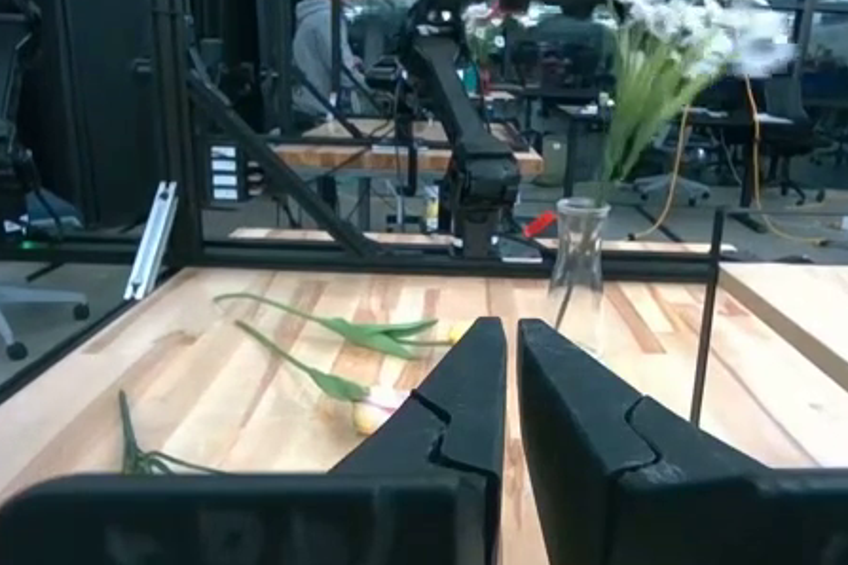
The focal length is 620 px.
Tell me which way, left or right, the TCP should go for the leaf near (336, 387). left
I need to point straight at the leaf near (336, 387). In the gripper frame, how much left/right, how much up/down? 11.3 cm left and 22.1 cm down
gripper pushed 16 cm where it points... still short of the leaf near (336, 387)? yes
